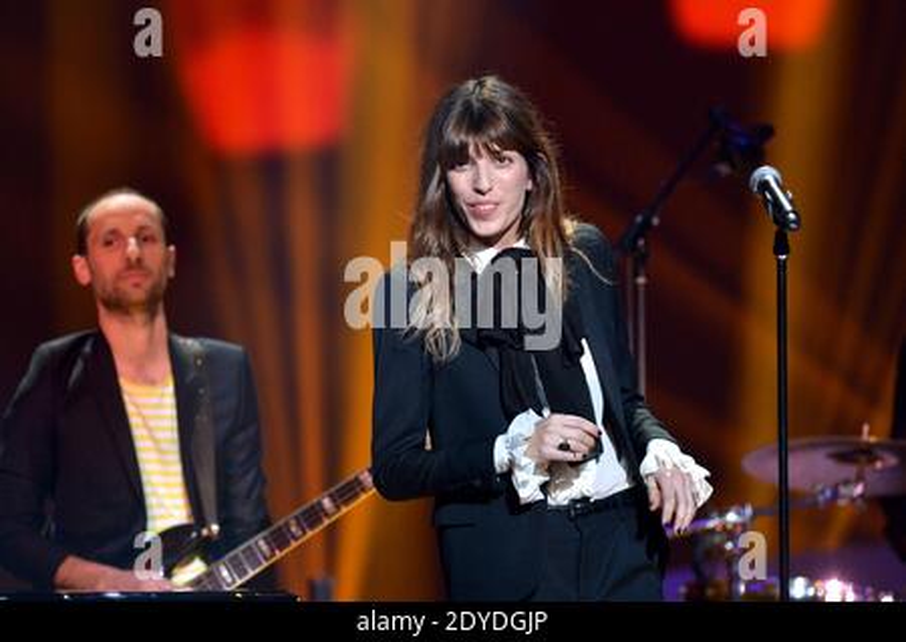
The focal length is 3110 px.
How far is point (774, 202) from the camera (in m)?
5.883
